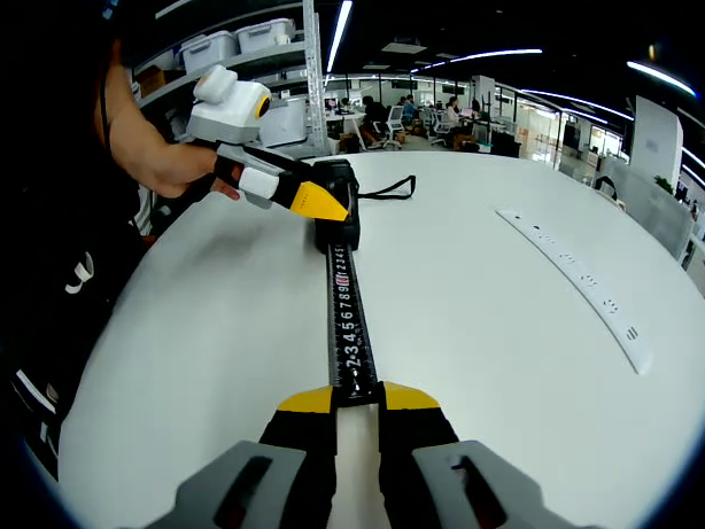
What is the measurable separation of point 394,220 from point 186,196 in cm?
24.5

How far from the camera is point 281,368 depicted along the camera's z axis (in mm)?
144

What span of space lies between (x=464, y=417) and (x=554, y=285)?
0.169m

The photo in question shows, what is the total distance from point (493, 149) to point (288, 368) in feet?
16.337

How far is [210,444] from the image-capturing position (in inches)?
3.81

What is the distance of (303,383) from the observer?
13.5 cm

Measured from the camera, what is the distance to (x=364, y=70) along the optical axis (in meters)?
4.654

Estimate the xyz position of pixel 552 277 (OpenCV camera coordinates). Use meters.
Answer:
(0.207, 0.012, 0.188)

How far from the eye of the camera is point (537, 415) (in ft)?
0.306

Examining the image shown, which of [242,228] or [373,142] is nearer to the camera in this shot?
[242,228]

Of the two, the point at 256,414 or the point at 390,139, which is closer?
the point at 256,414

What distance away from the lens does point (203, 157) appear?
0.590 ft

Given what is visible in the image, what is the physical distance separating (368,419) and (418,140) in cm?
541.8

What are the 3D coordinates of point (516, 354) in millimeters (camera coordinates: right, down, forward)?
(114, 62, 133)

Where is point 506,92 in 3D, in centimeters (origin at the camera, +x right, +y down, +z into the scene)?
(375.0, -430.6, 393.5)

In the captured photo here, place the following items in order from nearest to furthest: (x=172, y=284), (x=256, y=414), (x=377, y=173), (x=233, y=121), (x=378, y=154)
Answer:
(x=256, y=414) → (x=233, y=121) → (x=172, y=284) → (x=377, y=173) → (x=378, y=154)

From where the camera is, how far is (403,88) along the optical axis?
189.45 inches

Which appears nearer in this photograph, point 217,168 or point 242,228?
point 217,168

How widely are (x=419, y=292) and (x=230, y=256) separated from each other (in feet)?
0.692

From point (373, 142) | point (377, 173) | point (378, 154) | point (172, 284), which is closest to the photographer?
point (172, 284)

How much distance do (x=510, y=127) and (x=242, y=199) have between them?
5.609 m

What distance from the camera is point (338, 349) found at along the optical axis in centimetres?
13.5

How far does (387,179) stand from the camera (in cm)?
42.9
